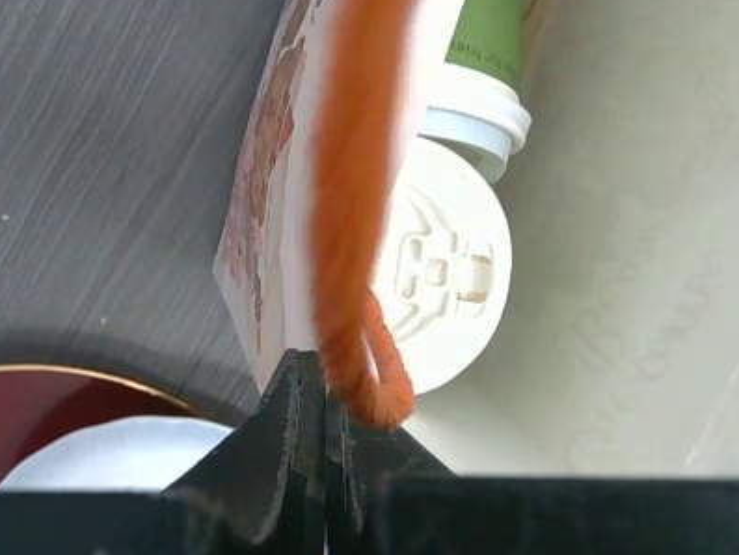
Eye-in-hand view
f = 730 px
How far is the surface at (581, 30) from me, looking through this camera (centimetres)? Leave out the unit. 32.4
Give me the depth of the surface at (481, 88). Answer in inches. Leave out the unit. 10.2
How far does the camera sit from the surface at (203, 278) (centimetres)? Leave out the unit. 39.3
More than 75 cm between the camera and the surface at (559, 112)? no
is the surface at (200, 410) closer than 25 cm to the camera no
